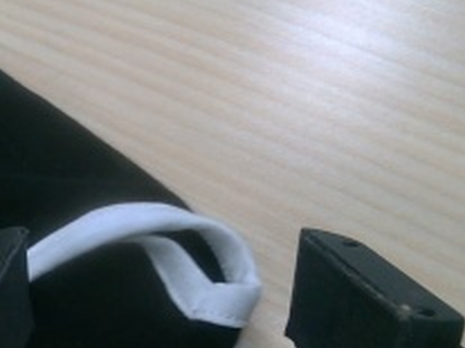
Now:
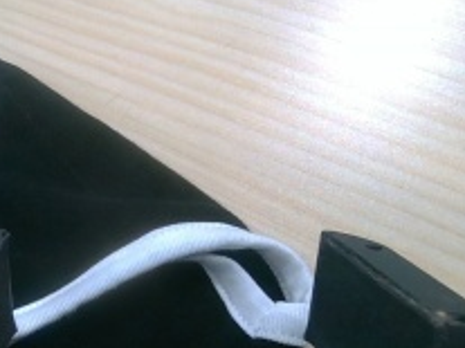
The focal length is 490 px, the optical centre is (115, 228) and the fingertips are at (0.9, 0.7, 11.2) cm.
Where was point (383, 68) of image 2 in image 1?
[329, 49]
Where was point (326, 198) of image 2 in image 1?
[269, 179]
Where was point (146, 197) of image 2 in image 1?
[87, 177]
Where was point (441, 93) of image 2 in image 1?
[384, 75]
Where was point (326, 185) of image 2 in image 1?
[269, 165]
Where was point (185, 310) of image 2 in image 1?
[124, 292]
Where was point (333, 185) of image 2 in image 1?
[276, 165]
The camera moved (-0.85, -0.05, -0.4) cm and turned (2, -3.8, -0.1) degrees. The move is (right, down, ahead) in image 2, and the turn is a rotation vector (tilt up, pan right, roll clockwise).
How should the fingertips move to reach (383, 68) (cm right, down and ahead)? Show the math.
In image 1: (329, 49)
Lens distortion: small
Corrected for the turn = (329, 49) rotated by (-2, 3.8, 0.1) degrees = (366, 63)
Parallax in x = 366 - 383 = -17 px
Pixels from centre = 366 - 115 = 251 px
Depth = (focal length * move right - pixels from centre * move ahead) / parallax = (490 * (-0.85) - 251 * (-0.4)) / (-17) = (-416.5 - (-100.4)) / (-17) = -316.1 / (-17) = 18.6 cm
Right of the camera = (x - centre x) * depth / focal length = (383 - 115) * 18.6 / 490 = 10.2 cm
Down from the camera = (y - centre y) * depth / focal length = (68 - 228) * 18.6 / 490 = -6.1 cm
From the fingertips = (right, down, depth) - fingertips = (10.2, -6.1, 18.6) - (0.9, 0.7, 11.2) = (9.3, -6.8, 7.4) cm
If I closed now, would that point be between the fingertips? no
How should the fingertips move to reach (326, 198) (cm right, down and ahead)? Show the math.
In image 1: (269, 179)
Lens distortion: small
Corrected for the turn = (269, 179) rotated by (-2, 3.8, 0.1) degrees = (305, 196)
Parallax in x = 305 - 326 = -21 px
Pixels from centre = 305 - 115 = 190 px
Depth = (focal length * move right - pixels from centre * move ahead) / parallax = (490 * (-0.85) - 190 * (-0.4)) / (-21) = (-416.5 - (-76)) / (-21) = -340.5 / (-21) = 16.2 cm
Right of the camera = (x - centre x) * depth / focal length = (326 - 115) * 16.2 / 490 = 7.0 cm
Down from the camera = (y - centre y) * depth / focal length = (198 - 228) * 16.2 / 490 = -1.0 cm
From the fingertips = (right, down, depth) - fingertips = (7.0, -1.0, 16.2) - (0.9, 0.7, 11.2) = (6.1, -1.7, 5.0) cm
If I closed now, would that point be between the fingertips? no
